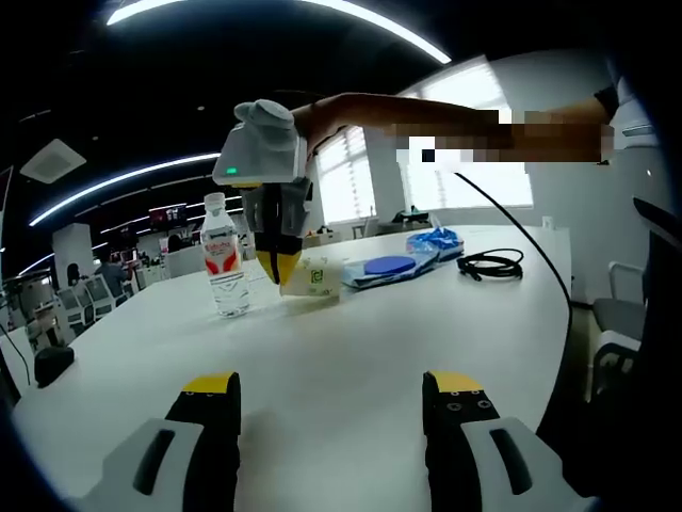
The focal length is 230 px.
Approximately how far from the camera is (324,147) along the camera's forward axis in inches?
185.95

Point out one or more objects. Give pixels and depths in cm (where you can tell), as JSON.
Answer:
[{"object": "blue-and-white bag", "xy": [392, 268], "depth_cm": 41.0}, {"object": "clear bottle", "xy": [224, 265]}, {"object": "coiled black cable", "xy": [492, 264]}, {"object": "white table", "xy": [352, 352], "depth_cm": 18.4}, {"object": "small white pack", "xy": [312, 277], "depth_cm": 30.7}]

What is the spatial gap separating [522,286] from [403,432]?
0.280 metres

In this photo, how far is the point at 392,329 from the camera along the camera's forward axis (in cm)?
21.5

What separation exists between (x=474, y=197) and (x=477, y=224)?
31.0 cm

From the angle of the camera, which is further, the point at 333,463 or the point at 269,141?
the point at 269,141

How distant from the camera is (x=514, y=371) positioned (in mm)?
108

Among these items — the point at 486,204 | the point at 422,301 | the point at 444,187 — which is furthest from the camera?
the point at 444,187

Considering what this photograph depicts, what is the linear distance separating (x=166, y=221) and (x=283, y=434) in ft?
14.053

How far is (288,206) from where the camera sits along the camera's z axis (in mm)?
253

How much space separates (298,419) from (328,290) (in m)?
0.212

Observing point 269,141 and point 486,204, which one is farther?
point 486,204

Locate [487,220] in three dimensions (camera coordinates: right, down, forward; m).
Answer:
(1.643, -0.540, 2.043)

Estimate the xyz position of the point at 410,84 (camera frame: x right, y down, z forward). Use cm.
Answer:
(106.2, -267.9, 233.2)

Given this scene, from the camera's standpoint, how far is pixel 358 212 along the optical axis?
4166 millimetres

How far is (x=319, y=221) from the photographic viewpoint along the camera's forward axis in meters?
5.370

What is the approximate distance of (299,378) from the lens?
0.156m

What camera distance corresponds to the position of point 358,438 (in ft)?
0.310
